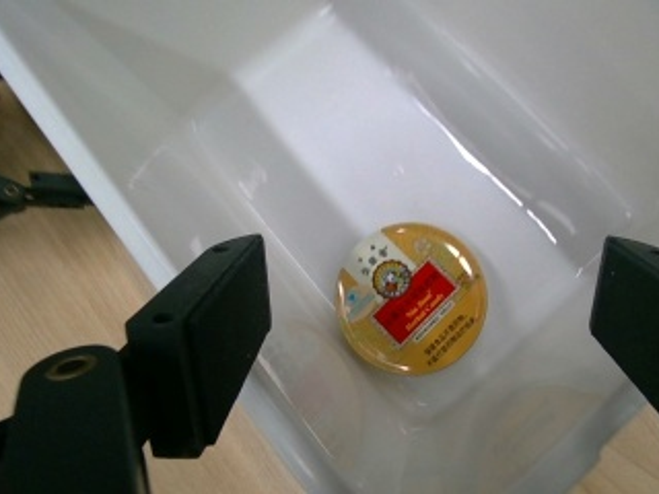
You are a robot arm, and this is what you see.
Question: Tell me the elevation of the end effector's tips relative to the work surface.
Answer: 121 mm

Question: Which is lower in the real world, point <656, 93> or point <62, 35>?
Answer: point <656, 93>

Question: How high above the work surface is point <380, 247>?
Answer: 22 mm

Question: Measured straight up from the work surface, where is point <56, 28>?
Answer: 98 mm

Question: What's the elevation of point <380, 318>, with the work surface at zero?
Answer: 21 mm

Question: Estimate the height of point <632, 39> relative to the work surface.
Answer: 72 mm

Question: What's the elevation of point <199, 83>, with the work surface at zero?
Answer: 20 mm

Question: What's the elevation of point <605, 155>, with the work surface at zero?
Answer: 0 mm

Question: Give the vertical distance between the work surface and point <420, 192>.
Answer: 0 mm

